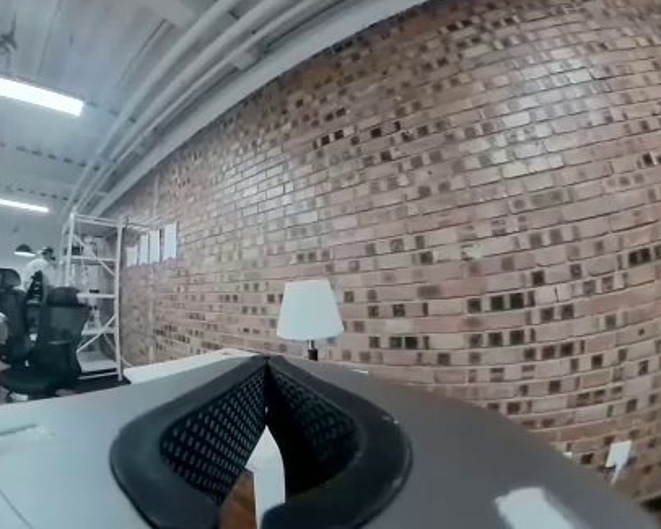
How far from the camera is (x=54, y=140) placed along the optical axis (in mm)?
1618

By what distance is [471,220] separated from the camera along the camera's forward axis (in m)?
0.845

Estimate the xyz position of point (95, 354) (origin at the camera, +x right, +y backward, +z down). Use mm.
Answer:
(-2951, -2214, 1307)

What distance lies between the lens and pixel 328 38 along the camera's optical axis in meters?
1.105

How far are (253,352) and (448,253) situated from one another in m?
1.029

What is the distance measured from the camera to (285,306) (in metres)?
0.782

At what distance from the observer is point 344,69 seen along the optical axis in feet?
3.489

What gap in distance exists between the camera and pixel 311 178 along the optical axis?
1.131 meters

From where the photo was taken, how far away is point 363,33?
101.5 centimetres

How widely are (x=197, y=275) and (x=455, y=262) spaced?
1.458m

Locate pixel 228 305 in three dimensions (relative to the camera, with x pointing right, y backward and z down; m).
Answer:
(-0.577, -1.334, 0.248)

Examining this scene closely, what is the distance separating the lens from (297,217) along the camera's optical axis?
1.159 meters

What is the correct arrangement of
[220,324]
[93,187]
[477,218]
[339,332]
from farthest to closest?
1. [93,187]
2. [220,324]
3. [477,218]
4. [339,332]

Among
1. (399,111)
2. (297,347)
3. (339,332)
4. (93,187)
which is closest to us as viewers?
(339,332)

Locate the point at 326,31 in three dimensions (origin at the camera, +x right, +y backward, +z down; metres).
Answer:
(0.060, -1.109, -1.366)

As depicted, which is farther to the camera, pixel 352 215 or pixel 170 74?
pixel 170 74

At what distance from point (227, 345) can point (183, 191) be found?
1246mm

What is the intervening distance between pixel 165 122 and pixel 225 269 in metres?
1.934

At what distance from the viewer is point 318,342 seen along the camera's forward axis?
1083mm

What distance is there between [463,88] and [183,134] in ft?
6.848

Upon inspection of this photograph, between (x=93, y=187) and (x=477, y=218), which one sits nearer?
(x=477, y=218)

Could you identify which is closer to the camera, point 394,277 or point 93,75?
point 394,277

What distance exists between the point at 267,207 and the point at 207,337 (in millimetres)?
915
